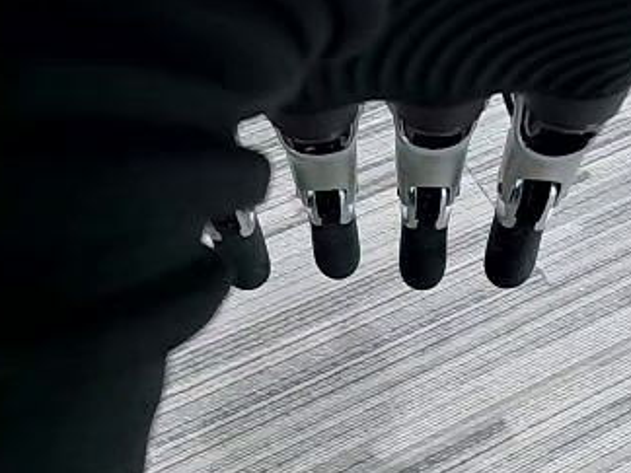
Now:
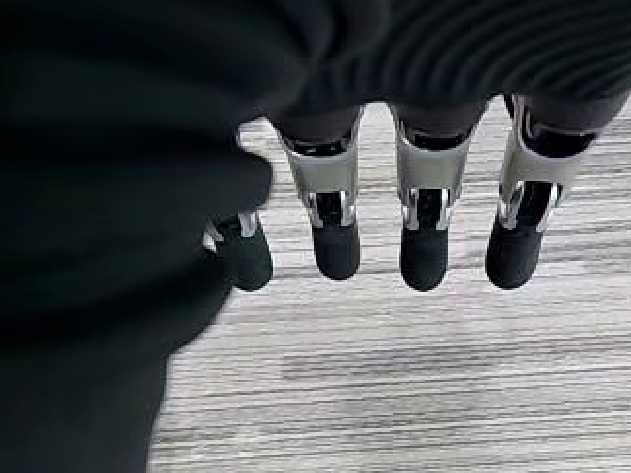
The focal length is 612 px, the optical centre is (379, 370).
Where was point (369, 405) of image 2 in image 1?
[250, 380]
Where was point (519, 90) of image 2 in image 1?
on the gripper
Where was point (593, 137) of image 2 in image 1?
on the gripper
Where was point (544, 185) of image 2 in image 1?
on the gripper
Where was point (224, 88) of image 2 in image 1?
on the gripper
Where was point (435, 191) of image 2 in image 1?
on the gripper
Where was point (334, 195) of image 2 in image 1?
on the gripper
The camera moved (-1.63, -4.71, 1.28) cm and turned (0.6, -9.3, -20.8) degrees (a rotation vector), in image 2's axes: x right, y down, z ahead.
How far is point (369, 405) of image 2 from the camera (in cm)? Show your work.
Same point in image 1: (250, 380)
Lens distortion: small
Corrected for the turn = (250, 380) rotated by (-0.6, 9.3, 20.8) degrees = (353, 358)
Parallax in y = 358 - 405 = -47 px
Pixels from centre = 358 - 370 = -12 px
Depth = (focal length * move down - pixels from centre * move ahead) / parallax = (612 * (-4.71) - (-12) * 1.28) / (-47) = (-2882.52 - (-15.36)) / (-47) = -2867.16 / (-47) = 61.0 cm
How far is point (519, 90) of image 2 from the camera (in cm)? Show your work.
Same point in image 1: it moves with the camera, so can't triangulate
Depth by eye ≈ 8.8 cm
